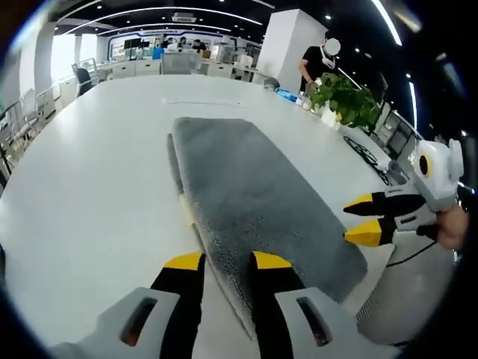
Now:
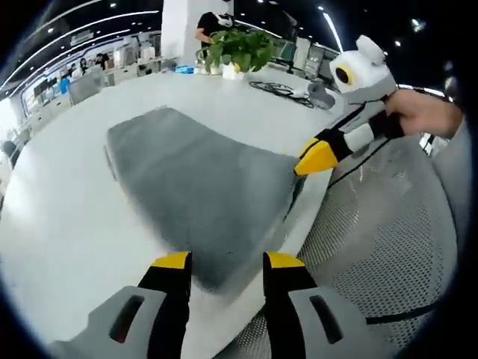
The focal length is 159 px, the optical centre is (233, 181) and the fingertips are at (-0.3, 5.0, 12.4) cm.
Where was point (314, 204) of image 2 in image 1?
[370, 277]
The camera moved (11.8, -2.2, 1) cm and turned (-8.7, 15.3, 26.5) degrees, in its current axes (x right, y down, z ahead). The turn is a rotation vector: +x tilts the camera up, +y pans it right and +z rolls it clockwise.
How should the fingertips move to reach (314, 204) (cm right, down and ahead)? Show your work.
Same point in image 1: (370, 277)
Lens distortion: too large to triangulate
Depth: about 20.9 cm
Right of the camera: about 11.9 cm
Down from the camera: about 3.4 cm
From the fingertips = (right, down, depth) - fingertips = (11.9, 3.4, 20.9) - (-0.3, 5.0, 12.4) = (12.2, -1.6, 8.5) cm
Would closing now pinch that exact spot? no
